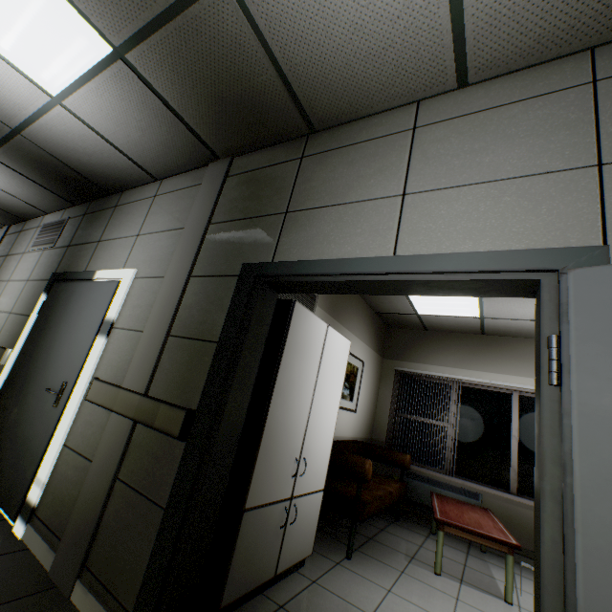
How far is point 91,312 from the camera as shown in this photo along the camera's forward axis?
117 inches

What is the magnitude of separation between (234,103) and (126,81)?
82cm

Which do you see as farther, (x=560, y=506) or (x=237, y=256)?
(x=237, y=256)

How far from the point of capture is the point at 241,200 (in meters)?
2.48

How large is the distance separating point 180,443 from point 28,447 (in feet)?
6.03

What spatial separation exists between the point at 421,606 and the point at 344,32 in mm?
4174

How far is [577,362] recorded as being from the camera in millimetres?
1005

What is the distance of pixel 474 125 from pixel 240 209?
1647mm

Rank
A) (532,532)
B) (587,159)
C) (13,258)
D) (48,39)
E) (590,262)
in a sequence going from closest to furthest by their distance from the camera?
(590,262) → (587,159) → (48,39) → (532,532) → (13,258)

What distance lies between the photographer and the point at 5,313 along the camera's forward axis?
427cm

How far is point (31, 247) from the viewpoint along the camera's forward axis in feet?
15.6

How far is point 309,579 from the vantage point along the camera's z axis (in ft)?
8.48

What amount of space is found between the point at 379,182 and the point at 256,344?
1266 millimetres

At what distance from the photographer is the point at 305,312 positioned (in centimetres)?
255

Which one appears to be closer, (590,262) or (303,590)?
(590,262)

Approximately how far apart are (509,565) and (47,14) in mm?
5844

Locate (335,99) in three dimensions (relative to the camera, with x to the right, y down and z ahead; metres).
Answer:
(0.19, -1.36, 2.02)

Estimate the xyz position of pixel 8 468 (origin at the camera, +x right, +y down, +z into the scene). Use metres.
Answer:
(-2.59, 1.41, 2.66)

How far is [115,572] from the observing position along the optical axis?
1.74m

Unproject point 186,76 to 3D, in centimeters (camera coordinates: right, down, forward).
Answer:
(-82, -158, 211)

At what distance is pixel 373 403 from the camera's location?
239 inches

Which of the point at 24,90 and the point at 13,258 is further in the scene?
the point at 13,258

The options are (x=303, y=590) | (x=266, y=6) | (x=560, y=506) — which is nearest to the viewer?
(x=560, y=506)
